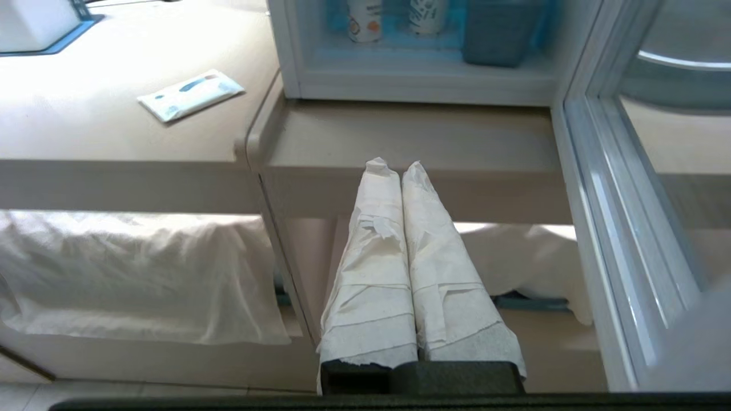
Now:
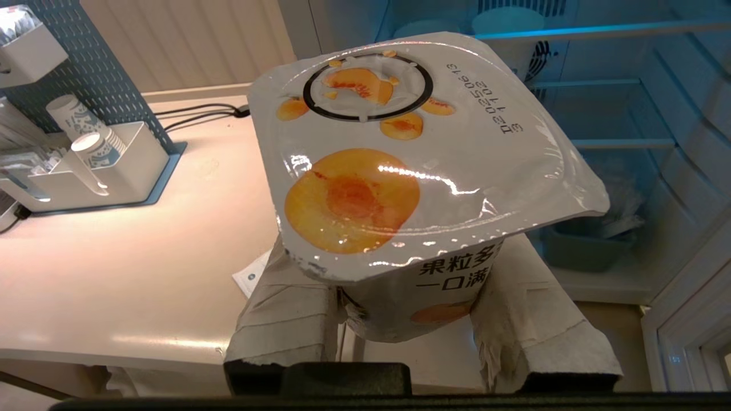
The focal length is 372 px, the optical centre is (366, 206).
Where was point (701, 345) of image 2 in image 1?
[598, 94]
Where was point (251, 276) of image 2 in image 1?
[158, 97]
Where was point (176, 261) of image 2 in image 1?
[74, 90]
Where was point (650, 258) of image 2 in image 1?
[557, 45]
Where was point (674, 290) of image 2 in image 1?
[576, 44]
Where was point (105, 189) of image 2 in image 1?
out of view
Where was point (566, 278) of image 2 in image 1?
[483, 74]
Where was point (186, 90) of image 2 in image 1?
out of view
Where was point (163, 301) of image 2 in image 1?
[49, 117]
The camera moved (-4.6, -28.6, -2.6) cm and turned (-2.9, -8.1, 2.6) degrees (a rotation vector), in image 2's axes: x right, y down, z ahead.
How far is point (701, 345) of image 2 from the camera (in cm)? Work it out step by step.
In image 1: (598, 94)
Lens distortion: small
Without the rotation = (598, 94) rotated by (2.9, 8.1, -2.6) degrees = (677, 46)
Parallax in y = 46 - 345 = -299 px
Pixels from centre = 46 - 206 = -160 px
Depth = (focal length · move down - pixels from centre · move ahead) / parallax = (372 · (-28.6) - (-160) · (-2.6)) / (-299) = (-10639.2 - 416) / (-299) = -11055.2 / (-299) = 37.0 cm
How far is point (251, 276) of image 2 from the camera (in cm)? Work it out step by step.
In image 1: (158, 97)
Lens distortion: small
Without the rotation = (158, 97) rotated by (2.9, 8.1, -2.6) degrees = (215, 92)
Parallax in y = 92 - 276 = -184 px
Pixels from centre = 92 - 206 = -114 px
Depth = (focal length · move down - pixels from centre · move ahead) / parallax = (372 · (-28.6) - (-114) · (-2.6)) / (-184) = (-10639.2 - 296.4) / (-184) = -10935.6 / (-184) = 59.4 cm
